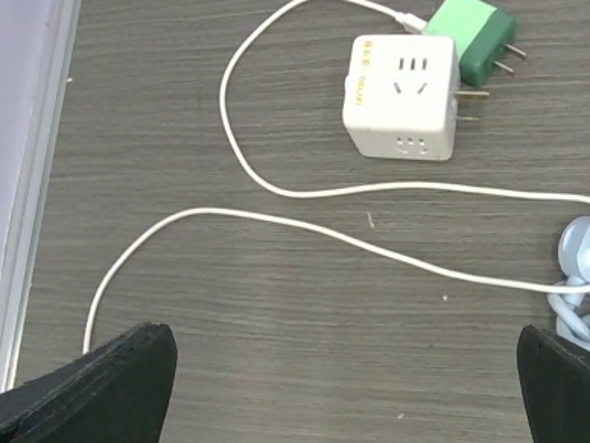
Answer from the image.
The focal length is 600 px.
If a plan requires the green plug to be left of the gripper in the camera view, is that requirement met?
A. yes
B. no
B.
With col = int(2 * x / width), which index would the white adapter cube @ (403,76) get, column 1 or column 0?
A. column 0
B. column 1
B.
